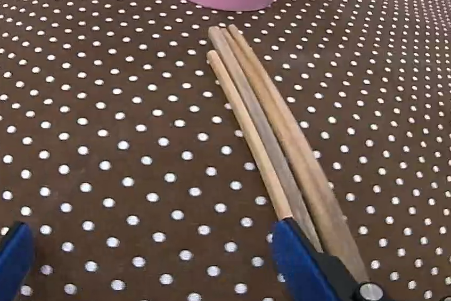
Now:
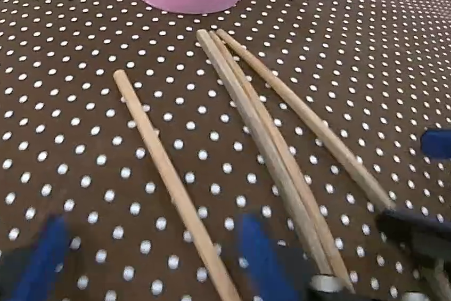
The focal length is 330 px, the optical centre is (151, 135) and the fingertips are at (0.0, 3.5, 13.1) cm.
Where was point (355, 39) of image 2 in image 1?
[387, 51]
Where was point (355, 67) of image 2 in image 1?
[385, 78]
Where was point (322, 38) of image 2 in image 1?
[354, 46]
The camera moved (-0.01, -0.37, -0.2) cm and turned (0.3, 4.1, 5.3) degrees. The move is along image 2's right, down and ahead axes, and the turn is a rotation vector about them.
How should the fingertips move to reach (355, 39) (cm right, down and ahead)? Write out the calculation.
Same point in image 1: (387, 51)
Lens distortion: too large to triangulate
Depth ≈ 19.1 cm
Right of the camera ≈ 14.3 cm
Down from the camera ≈ -6.7 cm
From the fingertips = (right, down, depth) - fingertips = (14.3, -6.7, 19.1) - (0.0, 3.5, 13.1) = (14.3, -10.2, 6.0) cm
Between the fingers? no
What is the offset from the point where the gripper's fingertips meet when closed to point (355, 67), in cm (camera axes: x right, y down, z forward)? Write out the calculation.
Same point in image 1: (385, 78)
Lens distortion: too large to triangulate
Depth ≈ 17.4 cm
Right of the camera ≈ 12.8 cm
Down from the camera ≈ -4.2 cm
From the fingertips = (right, down, depth) - fingertips = (12.8, -4.2, 17.4) - (0.0, 3.5, 13.1) = (12.8, -7.7, 4.3) cm
Between the fingers? no
